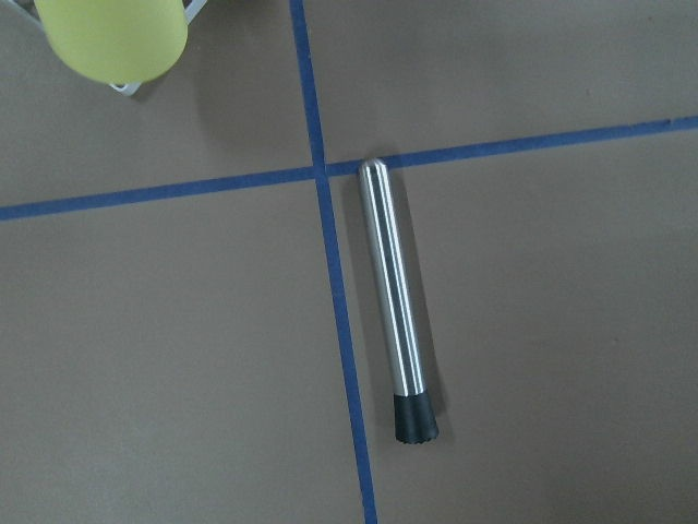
- distance from camera to the surface at 620,336, in cm? Format: JSON
- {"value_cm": 38.1}
- How far back from the lens is the surface at 69,468, in cm? Format: JSON
- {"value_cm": 37.3}
- camera to the surface at 690,93 distance pls
(in cm) Format: JSON
- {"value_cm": 36.6}
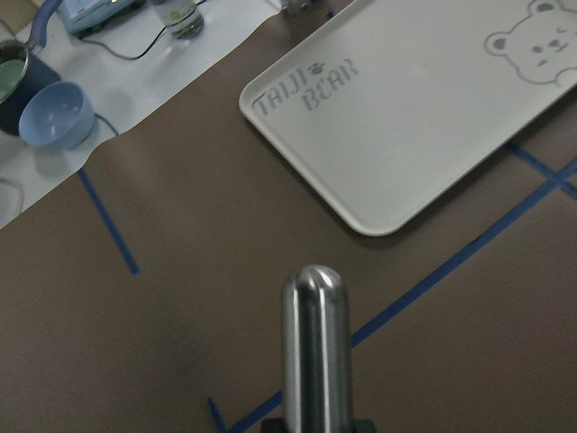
- distance from camera to the surface at 433,377, in cm? Format: JSON
- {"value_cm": 35.6}
- How far back from the lens is the surface at 68,179, in cm? Format: JSON
- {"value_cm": 52.5}
- camera to the surface at 525,185 distance pls
(in cm) Format: JSON
- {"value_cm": 38.0}
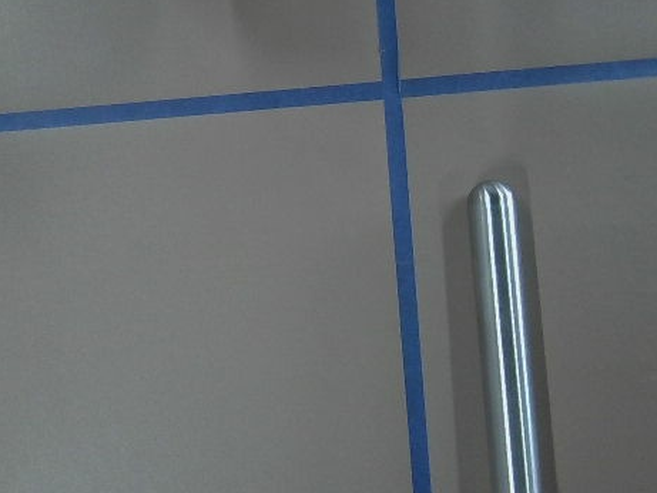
- distance from camera to the surface at 197,456, in cm? Format: JSON
- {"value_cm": 36.3}
- How far back from the lens is the surface at 412,391, in cm? Format: JSON
- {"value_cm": 36.3}
- camera to the surface at 362,308 distance pls
(in cm) Format: JSON
- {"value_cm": 36.1}
